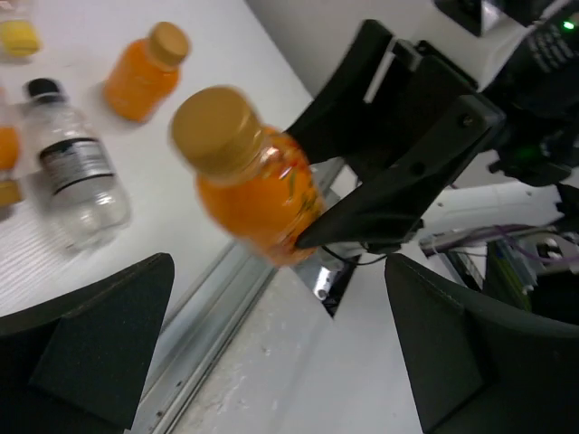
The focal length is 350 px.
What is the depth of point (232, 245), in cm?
46.7
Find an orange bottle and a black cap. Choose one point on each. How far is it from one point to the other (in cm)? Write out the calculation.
Orange bottle: pixel (11, 194), depth ≈ 28.0 cm
Black cap: pixel (42, 89), depth ≈ 32.9 cm
Gap in the image plane ≈ 10.3 cm
Depth gap = 32.9 - 28.0 = 4.9 cm
Total distance = √(gap in the image plane² + depth gap²) = √(10.3² + 4.9²) = 11.4 cm
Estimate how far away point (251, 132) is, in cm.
16.2
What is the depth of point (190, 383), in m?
0.371
